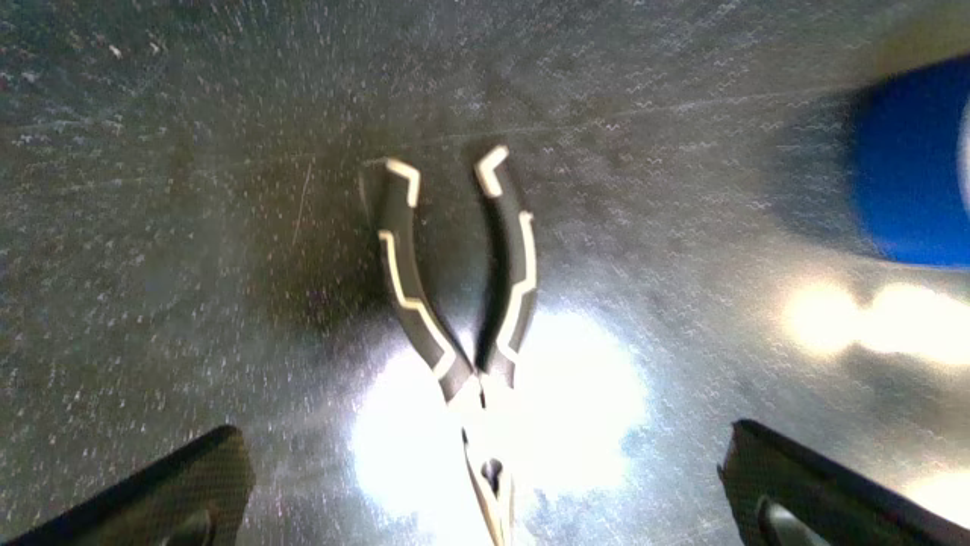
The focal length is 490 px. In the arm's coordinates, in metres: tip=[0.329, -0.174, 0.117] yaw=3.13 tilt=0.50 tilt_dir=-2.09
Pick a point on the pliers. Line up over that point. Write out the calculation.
Pliers: at (413, 294)
Spot straight below the gripper: (427, 360)
Gap right in the image ≈ -0.006 m
Gap up in the image ≈ 0.025 m
Image right, in the arm's axes = (cos(yaw), sin(yaw)) = (cos(3.13), sin(3.13)) = (-1.000, 0.012)
Image up, in the arm's axes = (-sin(yaw), cos(yaw)) = (-0.012, -1.000)
Move = gap right × image right + gap up × image up = -0.006 × (-1.000, 0.012) + 0.025 × (-0.012, -1.000) = (0.006, -0.025) m
Goal = tip + move = (0.329, -0.174) + (0.006, -0.025) = (0.335, -0.199) m
Distance to move = √(0.006² + (-0.025)²) = 0.026 m
Lined up before the move (within 0.02 m)? 0.026 ≥ 0.02, so no
